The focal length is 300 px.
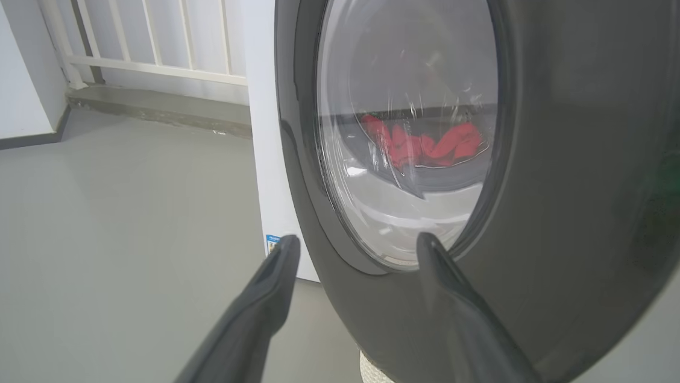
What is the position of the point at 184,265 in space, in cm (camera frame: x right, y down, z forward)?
(-34.5, 16.4, 66.0)

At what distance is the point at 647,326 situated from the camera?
2.287 ft

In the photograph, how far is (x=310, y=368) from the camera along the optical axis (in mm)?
514

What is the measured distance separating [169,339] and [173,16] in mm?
1095

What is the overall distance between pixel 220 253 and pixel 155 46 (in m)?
0.936

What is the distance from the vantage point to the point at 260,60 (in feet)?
1.480

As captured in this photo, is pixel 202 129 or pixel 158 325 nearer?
pixel 158 325

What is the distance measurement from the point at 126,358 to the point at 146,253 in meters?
0.251

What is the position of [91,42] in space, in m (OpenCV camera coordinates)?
(-0.995, -0.598, 1.243)

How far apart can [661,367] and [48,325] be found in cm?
129.9

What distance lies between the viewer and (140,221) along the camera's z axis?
0.754 m

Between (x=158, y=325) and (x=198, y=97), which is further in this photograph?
(x=198, y=97)

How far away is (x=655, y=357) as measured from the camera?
24.27 inches

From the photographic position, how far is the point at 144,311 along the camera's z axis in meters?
0.554

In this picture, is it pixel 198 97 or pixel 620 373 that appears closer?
pixel 620 373

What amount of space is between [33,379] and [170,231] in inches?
14.48

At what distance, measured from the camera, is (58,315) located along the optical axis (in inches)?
20.53

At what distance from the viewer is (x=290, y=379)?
1.626 ft

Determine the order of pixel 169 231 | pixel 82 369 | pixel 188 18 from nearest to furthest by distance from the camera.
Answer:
1. pixel 82 369
2. pixel 169 231
3. pixel 188 18

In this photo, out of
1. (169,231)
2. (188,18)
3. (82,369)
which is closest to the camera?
(82,369)

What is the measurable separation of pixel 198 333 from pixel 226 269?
0.521 feet

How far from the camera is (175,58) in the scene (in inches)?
46.65

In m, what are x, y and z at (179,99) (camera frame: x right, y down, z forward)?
(-0.684, -0.393, 1.327)
